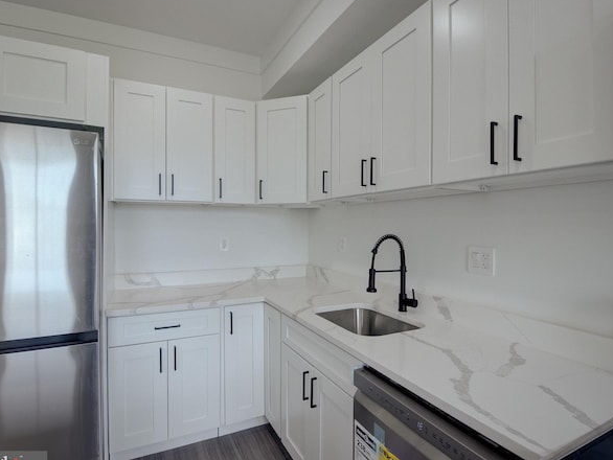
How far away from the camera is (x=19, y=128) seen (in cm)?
137

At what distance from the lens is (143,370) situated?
5.99ft

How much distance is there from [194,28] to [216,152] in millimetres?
908

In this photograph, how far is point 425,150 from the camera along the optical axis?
1.29m

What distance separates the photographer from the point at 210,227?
2552 mm

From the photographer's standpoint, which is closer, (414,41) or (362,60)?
(414,41)

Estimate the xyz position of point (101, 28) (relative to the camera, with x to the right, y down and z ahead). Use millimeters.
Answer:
(-1401, -1378, 2235)

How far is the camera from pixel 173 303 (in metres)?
1.90

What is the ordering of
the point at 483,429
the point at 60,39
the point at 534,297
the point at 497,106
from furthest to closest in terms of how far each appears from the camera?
the point at 60,39 → the point at 534,297 → the point at 497,106 → the point at 483,429

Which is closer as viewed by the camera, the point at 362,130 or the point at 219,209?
the point at 362,130

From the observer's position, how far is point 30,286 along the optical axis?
1.38 meters

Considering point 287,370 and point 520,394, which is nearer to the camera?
point 520,394

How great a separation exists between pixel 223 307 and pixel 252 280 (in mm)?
660

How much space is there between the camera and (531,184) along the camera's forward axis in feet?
3.97

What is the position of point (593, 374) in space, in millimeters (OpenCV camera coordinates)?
(846, 427, 1002)

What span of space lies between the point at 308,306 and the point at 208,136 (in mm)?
1322

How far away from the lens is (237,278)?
103 inches

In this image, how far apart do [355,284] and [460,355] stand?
3.58 ft

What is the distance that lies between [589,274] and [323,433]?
1155 millimetres

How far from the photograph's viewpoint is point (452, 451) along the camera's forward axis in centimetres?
81

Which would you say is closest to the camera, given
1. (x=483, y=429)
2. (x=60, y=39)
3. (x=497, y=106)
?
(x=483, y=429)

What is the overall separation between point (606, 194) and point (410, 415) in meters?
0.91

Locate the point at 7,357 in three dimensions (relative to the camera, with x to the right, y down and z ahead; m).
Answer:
(-1.24, 0.53, 1.37)
